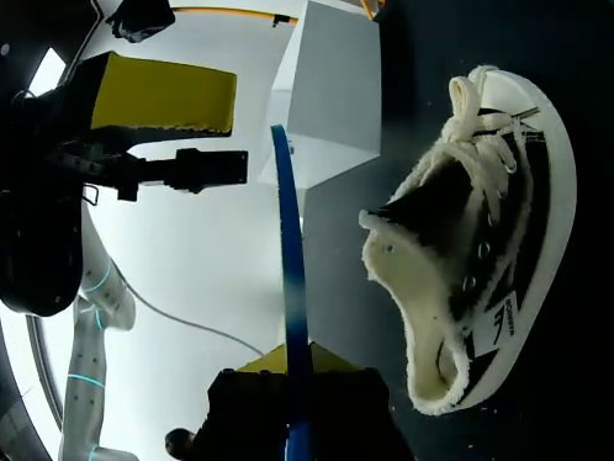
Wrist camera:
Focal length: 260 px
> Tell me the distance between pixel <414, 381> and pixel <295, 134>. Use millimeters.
Around 309 millimeters.
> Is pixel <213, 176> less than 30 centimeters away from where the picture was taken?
yes
